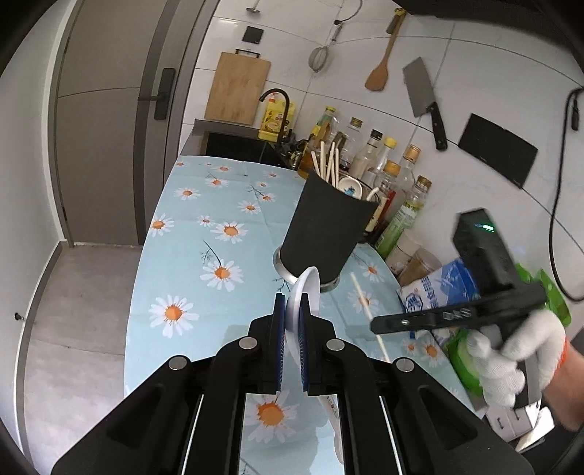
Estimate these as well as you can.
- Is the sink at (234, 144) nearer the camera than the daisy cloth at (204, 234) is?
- No.
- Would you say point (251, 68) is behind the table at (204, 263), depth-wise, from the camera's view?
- Yes.
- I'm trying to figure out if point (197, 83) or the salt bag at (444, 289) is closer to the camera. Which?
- The salt bag at (444, 289).
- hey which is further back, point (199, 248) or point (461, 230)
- Point (199, 248).
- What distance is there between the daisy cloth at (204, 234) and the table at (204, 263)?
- 7.1 centimetres.
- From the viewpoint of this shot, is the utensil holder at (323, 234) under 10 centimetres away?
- No.
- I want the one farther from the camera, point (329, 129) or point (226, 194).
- Point (329, 129).
